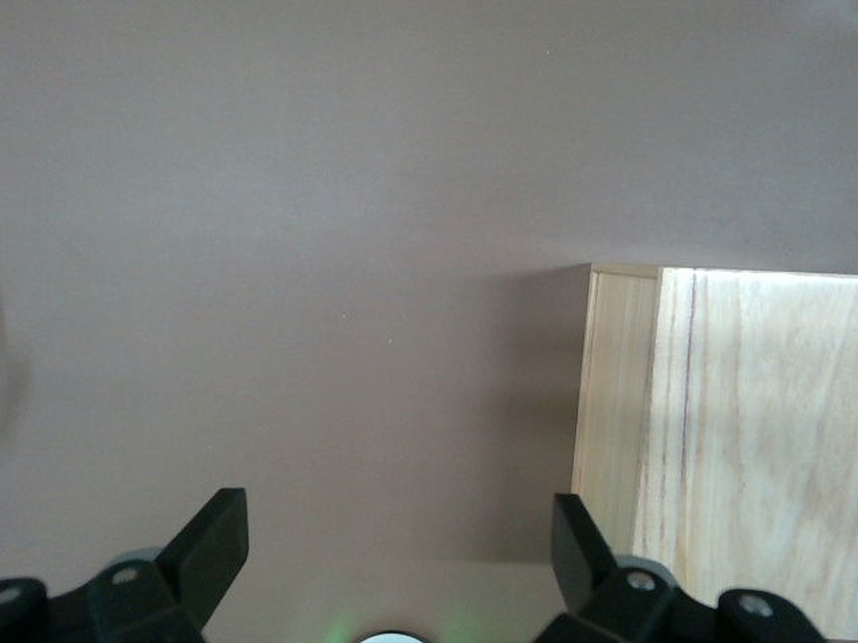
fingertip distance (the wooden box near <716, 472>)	16 in
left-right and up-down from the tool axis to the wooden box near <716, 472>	10 in right / 4 in down
